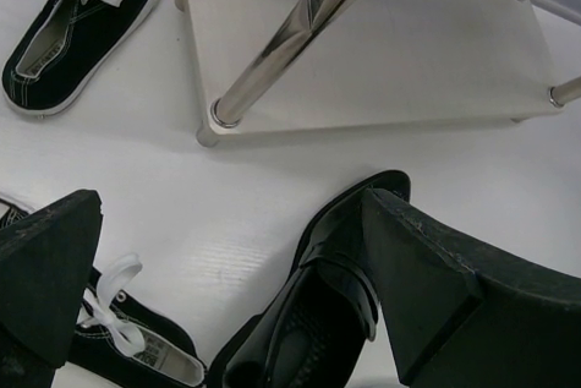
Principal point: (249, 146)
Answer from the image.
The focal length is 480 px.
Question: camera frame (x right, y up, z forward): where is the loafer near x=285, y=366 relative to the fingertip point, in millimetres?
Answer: (34, -158, 227)

